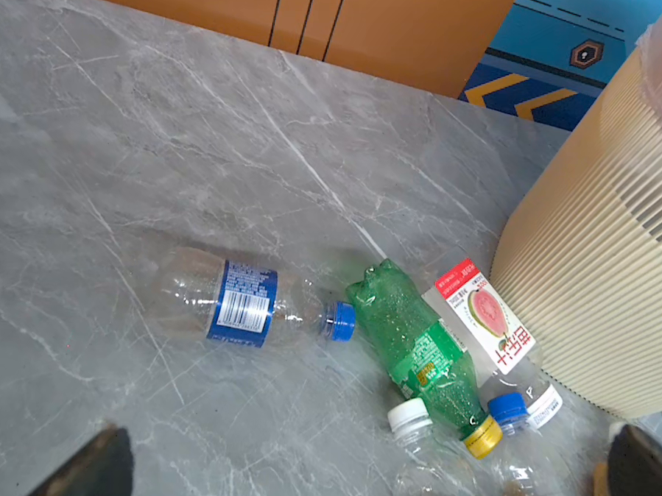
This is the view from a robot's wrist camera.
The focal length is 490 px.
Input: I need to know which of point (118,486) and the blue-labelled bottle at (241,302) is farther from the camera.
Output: The blue-labelled bottle at (241,302).
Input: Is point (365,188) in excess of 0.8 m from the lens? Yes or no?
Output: No.
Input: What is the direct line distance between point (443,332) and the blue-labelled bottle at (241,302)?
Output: 0.162 m.
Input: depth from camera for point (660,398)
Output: 0.440 m.
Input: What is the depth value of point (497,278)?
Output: 0.507 m.
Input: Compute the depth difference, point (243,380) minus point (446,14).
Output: -0.165 m.
